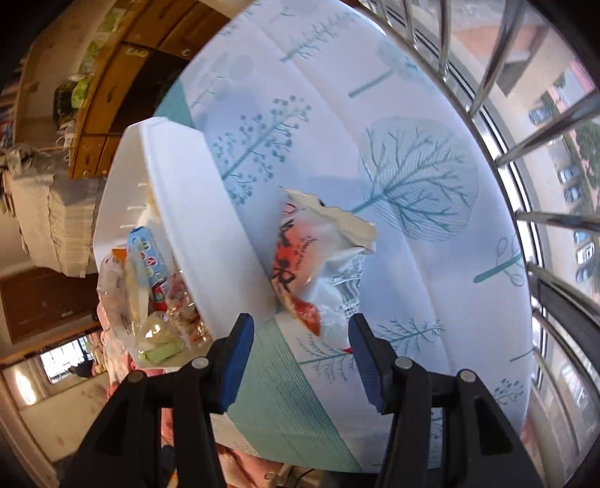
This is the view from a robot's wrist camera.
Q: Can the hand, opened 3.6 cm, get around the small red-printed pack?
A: No.
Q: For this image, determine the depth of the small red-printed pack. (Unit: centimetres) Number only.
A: 12.3
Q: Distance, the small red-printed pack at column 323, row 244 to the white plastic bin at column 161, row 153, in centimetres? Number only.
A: 15.5
